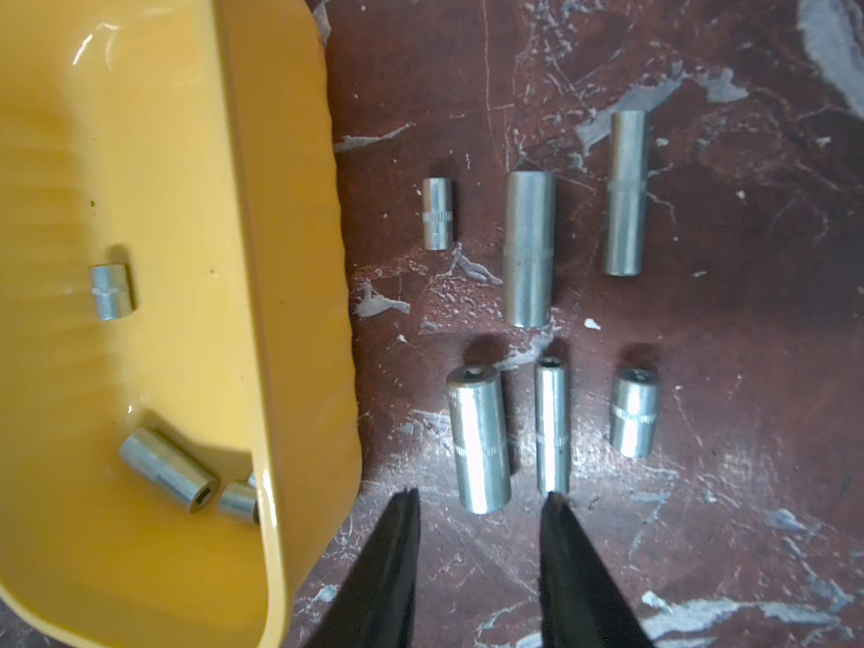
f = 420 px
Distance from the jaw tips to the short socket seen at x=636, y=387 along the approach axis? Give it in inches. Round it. About 2 in
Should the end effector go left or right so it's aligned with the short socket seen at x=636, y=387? Right
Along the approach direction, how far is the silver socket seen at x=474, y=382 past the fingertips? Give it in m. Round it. About 0.05 m
